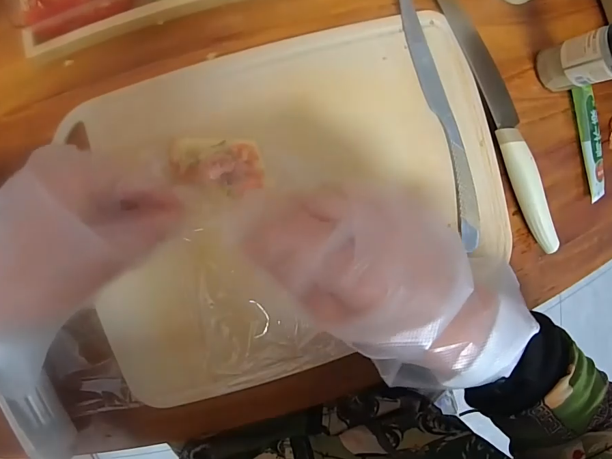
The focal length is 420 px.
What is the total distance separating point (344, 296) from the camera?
18.1 centimetres

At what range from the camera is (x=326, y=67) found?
28.8 cm

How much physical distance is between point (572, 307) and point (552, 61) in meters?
1.242

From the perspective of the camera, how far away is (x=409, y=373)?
0.235 meters

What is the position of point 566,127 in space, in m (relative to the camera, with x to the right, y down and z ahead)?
(0.257, -0.090, 0.345)

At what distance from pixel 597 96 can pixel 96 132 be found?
47.5cm

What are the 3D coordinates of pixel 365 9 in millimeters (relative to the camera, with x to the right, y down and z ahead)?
(51, -170, 295)

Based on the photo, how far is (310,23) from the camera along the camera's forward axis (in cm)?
28.7

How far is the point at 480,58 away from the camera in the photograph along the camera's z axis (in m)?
0.317

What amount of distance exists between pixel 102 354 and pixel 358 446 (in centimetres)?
20.3

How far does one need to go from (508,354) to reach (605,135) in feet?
0.984

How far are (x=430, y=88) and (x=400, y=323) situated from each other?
0.642 ft

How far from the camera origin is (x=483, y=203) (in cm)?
32.4

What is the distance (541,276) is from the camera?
13.92 inches

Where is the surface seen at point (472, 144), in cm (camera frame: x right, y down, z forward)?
(13.5, -6.5, 31.6)

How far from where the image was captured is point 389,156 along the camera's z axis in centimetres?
30.3

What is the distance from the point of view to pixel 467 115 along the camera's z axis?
312mm
